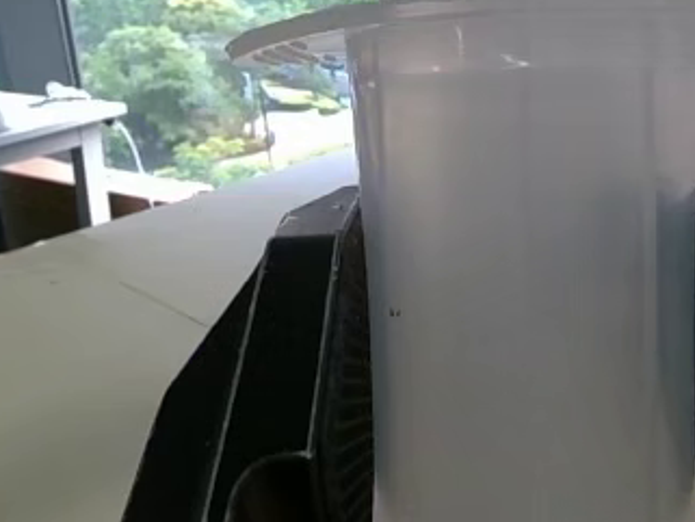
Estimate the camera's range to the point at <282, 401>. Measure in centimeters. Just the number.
6.5

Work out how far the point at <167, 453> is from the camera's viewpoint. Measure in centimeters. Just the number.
6.3

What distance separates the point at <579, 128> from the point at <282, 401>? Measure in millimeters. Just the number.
35

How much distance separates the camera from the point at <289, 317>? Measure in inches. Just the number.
2.9

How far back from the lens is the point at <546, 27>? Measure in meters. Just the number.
0.072

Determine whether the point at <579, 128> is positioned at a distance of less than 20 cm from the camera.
yes

